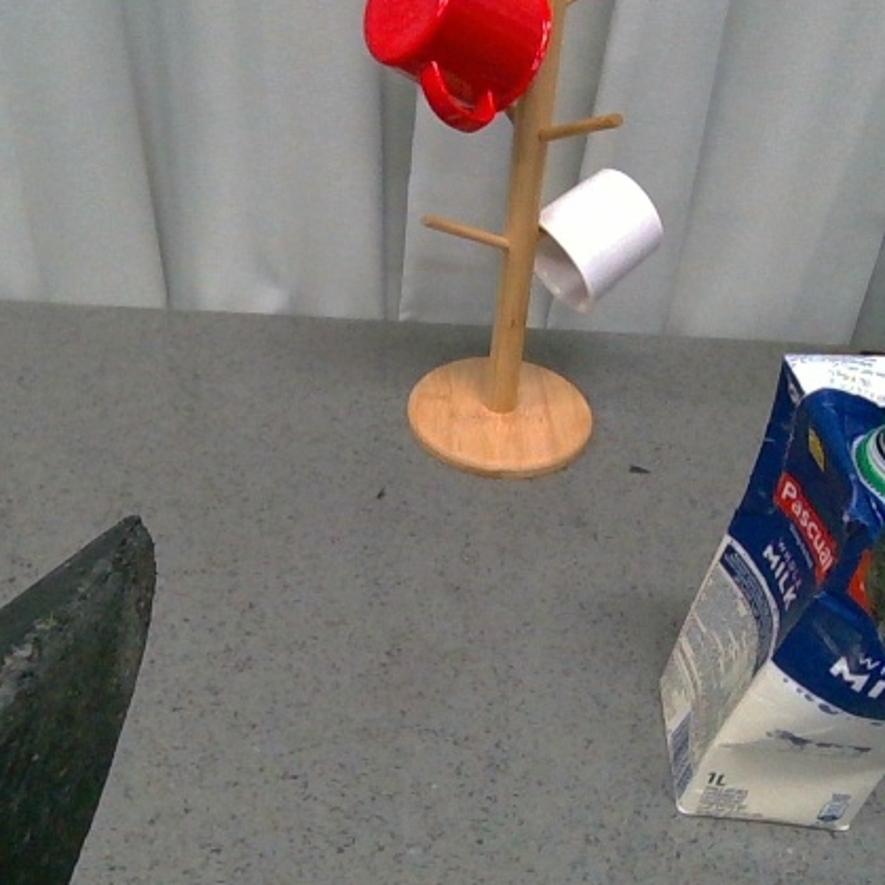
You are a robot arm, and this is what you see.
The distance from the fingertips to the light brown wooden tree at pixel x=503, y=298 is 440 millimeters.
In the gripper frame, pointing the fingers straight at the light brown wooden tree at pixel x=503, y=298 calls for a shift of 39 millimeters right and 146 millimeters down.
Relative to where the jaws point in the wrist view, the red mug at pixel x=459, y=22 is 22 millimeters up.
